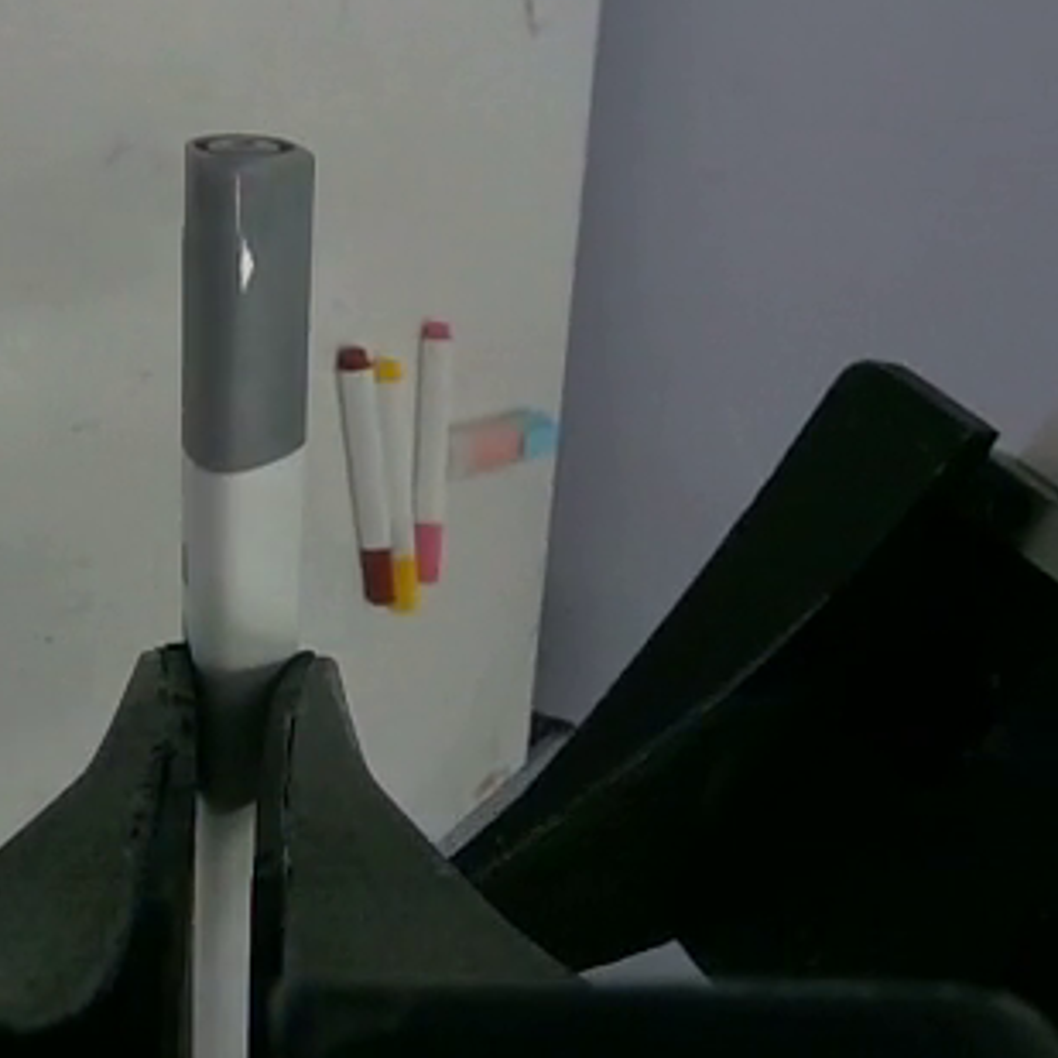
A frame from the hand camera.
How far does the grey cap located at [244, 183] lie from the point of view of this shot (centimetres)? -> 12.0 cm or so.
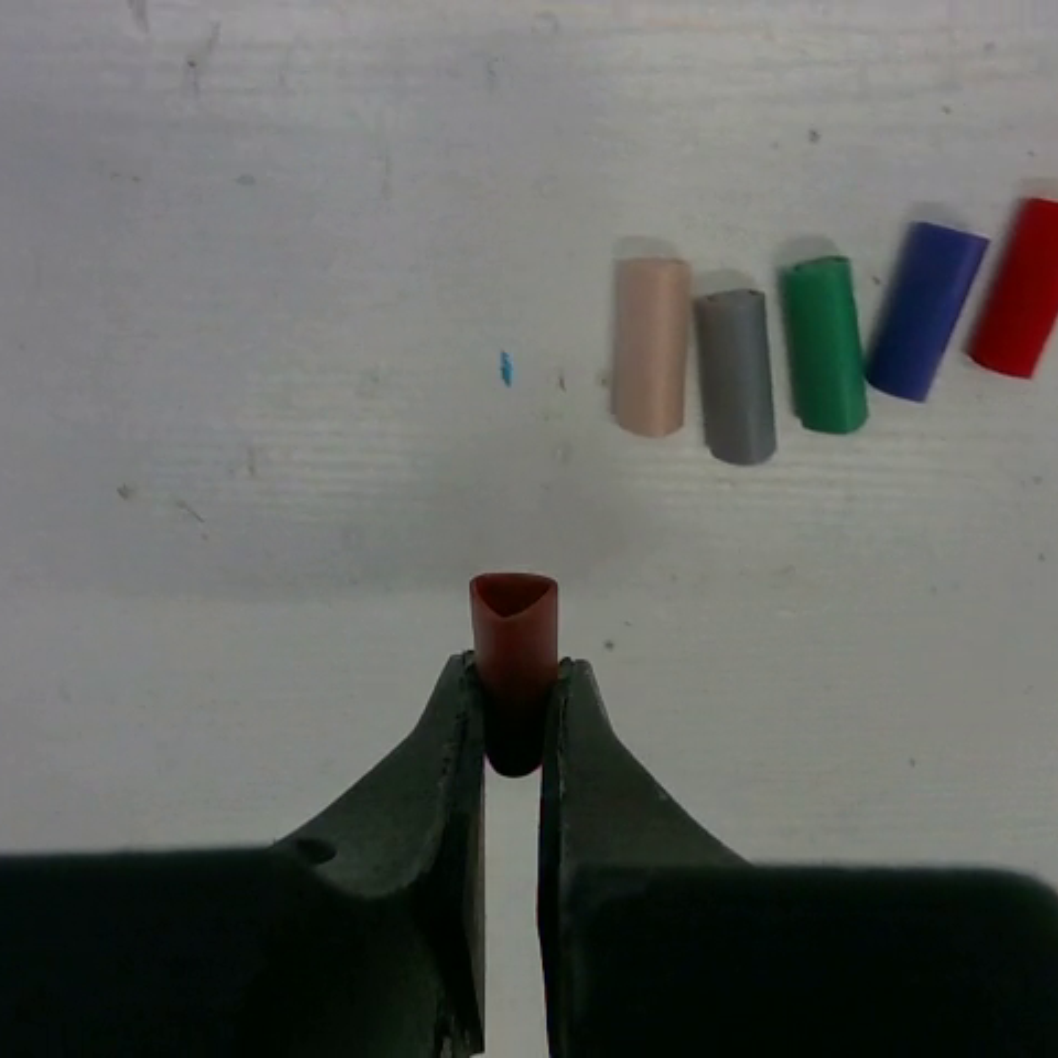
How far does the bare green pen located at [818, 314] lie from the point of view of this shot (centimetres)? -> 15.1 cm or so.
